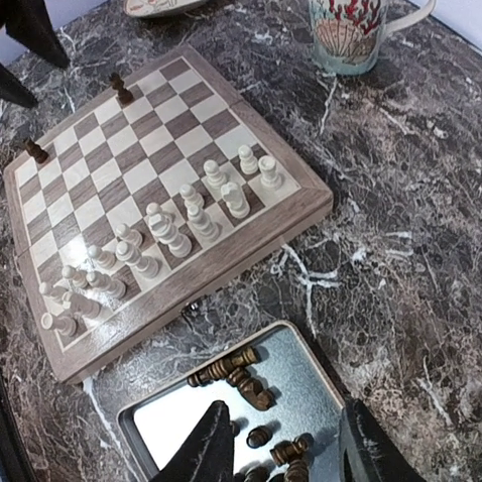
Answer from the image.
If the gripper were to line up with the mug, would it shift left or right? right
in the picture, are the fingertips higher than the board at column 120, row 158 no
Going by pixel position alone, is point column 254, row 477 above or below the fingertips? below
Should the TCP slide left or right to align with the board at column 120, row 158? left
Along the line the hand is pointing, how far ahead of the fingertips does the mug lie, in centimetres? 29.9 centimetres
